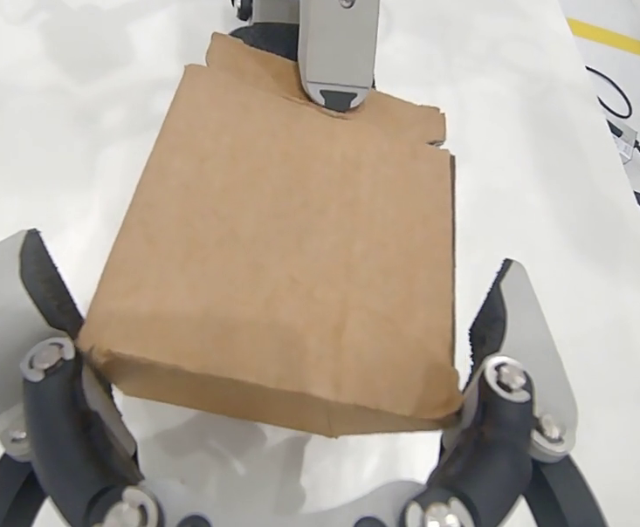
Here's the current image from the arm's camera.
<question>how far between the carton seen at column 285, row 247 and the point at column 268, row 354</question>
<answer>About 2.4 centimetres</answer>
<question>What's the z-distance of the point at column 156, row 192 from the camera?</question>
<answer>About 9.1 centimetres</answer>
<question>How much distance separates the camera from the point at column 285, row 400?</question>
<answer>About 9.4 centimetres</answer>
